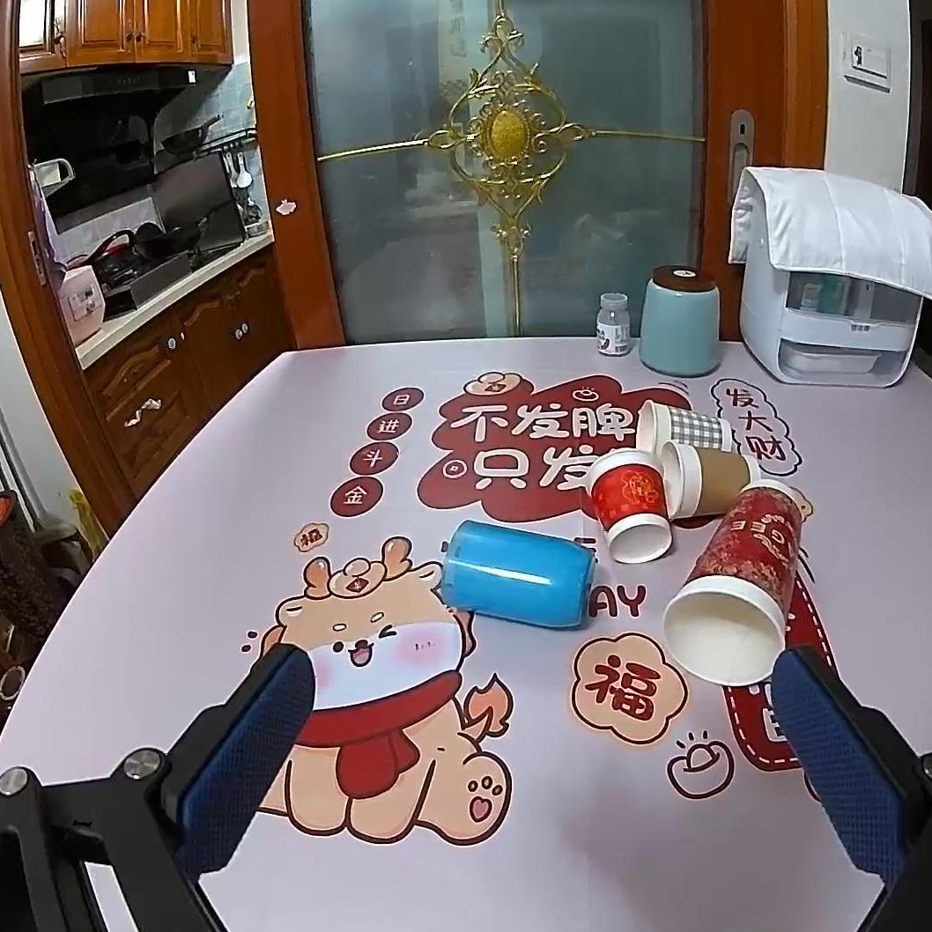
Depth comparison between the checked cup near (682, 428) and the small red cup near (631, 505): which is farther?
the checked cup
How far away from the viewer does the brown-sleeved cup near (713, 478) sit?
~46.5 cm
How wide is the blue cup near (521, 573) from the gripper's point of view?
~6.9 cm
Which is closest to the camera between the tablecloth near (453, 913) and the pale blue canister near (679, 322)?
the tablecloth
